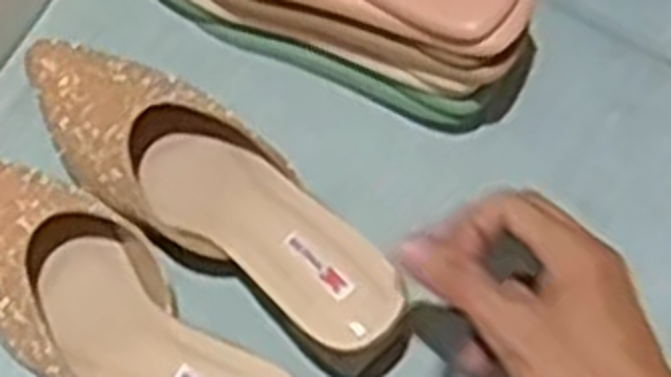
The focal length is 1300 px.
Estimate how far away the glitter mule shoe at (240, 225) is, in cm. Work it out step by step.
Opposite edges: (24, 55), (401, 328)
Real size across the line of sight ≈ 24.1 cm
Size in pixels = √((401 − 24)² + (328 − 55)²) = 465 px
Distance from the camera = focal length × real size / size in pixels = 1300 × 24.1 / 465 = 67.4 cm
